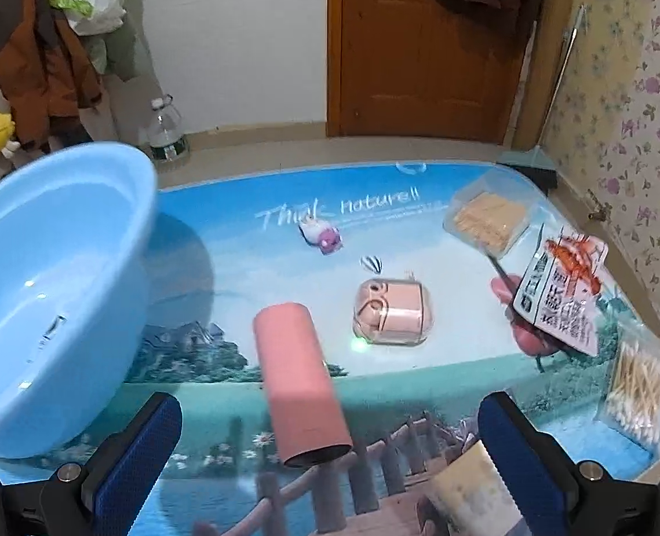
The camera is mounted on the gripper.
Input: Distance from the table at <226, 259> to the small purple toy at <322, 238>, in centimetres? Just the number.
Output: 7.7
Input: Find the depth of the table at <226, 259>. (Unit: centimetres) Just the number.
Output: 27.3
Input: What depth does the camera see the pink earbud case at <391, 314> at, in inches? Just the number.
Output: 8.0
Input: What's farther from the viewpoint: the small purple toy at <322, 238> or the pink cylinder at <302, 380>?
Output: small purple toy
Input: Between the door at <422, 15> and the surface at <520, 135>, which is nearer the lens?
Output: door at <422, 15>
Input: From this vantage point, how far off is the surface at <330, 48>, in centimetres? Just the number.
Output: 128.9
